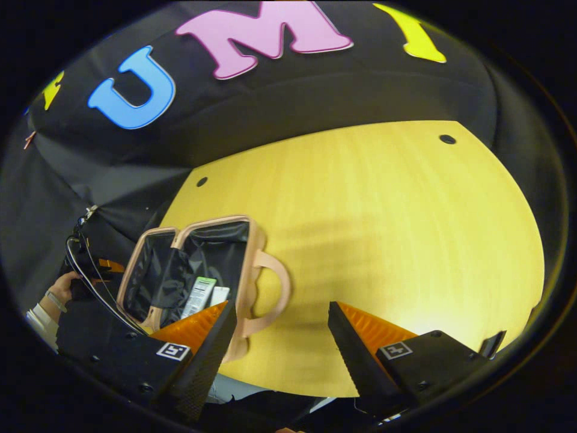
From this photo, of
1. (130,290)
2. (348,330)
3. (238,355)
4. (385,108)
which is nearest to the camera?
(348,330)

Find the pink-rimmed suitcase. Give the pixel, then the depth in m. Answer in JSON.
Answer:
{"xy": [192, 264], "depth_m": 0.415}

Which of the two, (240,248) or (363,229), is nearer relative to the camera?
(363,229)

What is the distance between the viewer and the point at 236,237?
0.406 meters

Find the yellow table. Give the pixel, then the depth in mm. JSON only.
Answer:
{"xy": [372, 210], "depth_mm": 353}

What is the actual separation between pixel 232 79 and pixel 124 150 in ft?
1.812

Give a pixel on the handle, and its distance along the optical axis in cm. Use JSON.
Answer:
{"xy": [276, 288], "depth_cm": 32.9}

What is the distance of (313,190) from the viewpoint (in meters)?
0.444

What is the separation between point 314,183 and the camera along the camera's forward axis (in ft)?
1.502

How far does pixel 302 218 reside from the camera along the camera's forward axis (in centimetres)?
40.9

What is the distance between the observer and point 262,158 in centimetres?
62.1

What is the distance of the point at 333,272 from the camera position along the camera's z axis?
310 mm

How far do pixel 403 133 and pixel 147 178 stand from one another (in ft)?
3.327

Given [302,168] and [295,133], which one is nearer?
[302,168]

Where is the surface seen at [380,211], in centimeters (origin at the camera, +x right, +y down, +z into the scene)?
(18.0, -1.1, 34.4)

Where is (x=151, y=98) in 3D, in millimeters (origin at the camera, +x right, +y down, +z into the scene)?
(-404, -413, 356)

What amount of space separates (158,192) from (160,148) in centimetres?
28.3

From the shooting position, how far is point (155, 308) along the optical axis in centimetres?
30.5

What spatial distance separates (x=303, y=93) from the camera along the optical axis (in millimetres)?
426

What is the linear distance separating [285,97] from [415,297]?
0.595 meters
